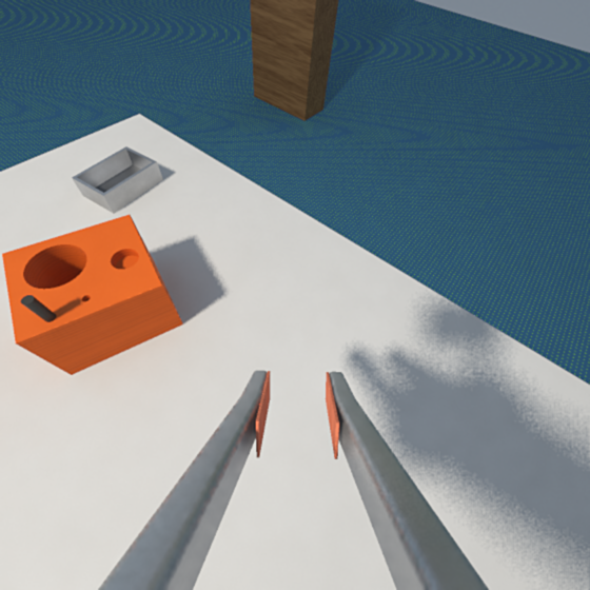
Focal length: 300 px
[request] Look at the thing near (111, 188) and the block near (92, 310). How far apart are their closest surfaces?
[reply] 88 millimetres
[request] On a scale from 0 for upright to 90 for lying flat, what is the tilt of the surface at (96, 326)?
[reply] 0 degrees
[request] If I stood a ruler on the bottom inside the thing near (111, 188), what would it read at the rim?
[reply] 21 millimetres
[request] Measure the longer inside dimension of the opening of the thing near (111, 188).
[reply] 69 millimetres
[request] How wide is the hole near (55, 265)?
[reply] 42 millimetres
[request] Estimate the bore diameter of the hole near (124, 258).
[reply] 20 millimetres
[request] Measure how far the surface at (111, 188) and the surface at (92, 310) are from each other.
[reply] 222 millimetres
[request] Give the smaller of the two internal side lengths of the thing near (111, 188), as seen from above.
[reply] 44 millimetres
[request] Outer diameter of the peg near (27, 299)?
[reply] 7 millimetres
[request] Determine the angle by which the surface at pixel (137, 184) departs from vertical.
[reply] 0 degrees
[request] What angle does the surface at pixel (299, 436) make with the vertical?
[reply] 90 degrees
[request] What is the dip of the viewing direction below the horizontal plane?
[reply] 57 degrees
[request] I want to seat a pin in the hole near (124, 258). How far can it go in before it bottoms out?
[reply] 8 millimetres
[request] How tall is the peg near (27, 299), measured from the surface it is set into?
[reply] 23 millimetres
